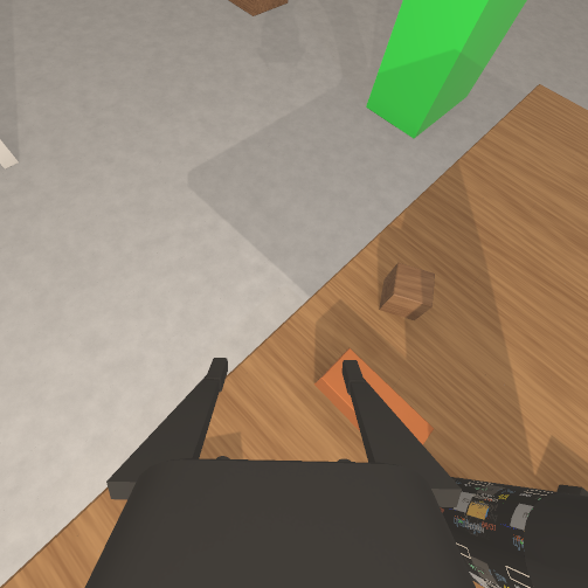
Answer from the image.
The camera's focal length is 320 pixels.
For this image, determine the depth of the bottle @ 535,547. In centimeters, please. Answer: 15.9 cm.
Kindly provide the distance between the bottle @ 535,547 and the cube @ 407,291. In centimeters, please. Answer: 20.1 cm.
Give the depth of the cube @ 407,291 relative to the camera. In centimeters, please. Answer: 31.7 cm.
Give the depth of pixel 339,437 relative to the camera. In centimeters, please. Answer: 28.7 cm.
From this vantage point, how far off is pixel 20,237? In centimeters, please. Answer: 106.0 cm.
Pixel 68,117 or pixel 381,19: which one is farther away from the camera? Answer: Pixel 381,19.
